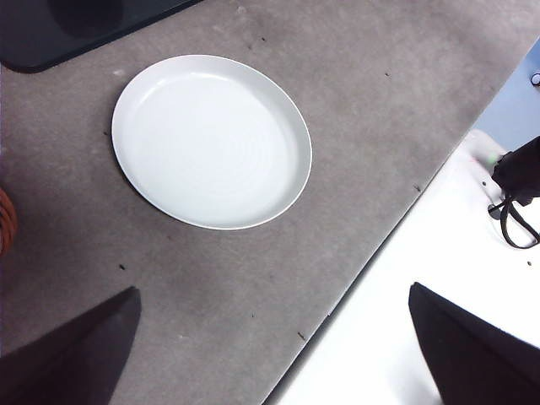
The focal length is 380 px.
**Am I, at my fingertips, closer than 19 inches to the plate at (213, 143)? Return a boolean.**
True

